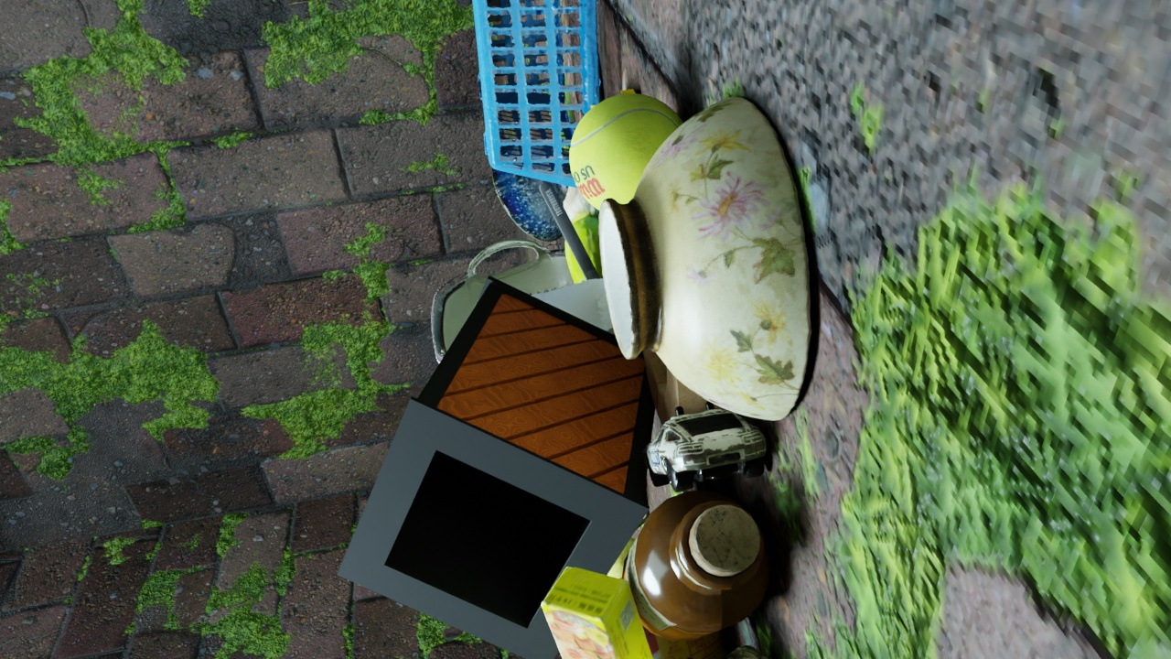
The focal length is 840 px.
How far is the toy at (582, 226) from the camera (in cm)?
77.2
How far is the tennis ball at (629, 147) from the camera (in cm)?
44.6
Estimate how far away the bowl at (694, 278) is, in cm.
37.2
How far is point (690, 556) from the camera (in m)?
0.396
